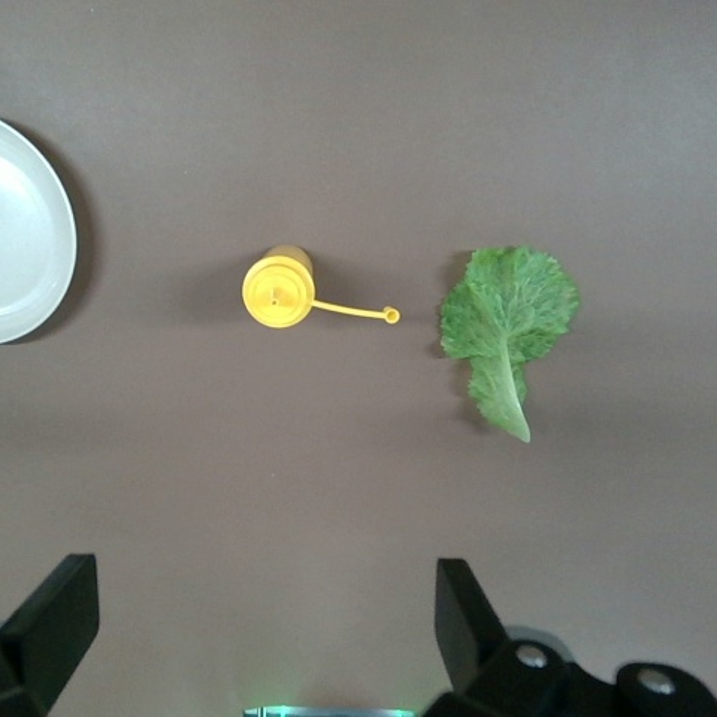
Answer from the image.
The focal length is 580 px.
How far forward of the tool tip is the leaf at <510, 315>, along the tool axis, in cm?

34.6 centimetres.

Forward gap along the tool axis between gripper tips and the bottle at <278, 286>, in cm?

About 21.5 centimetres.

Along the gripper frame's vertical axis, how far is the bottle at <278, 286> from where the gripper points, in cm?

Move 8.3 centimetres up.

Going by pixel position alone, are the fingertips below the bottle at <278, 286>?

Yes.

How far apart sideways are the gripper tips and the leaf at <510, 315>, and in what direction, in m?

From here, 0.188 metres to the right.

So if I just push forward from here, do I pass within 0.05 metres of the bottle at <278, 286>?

No.

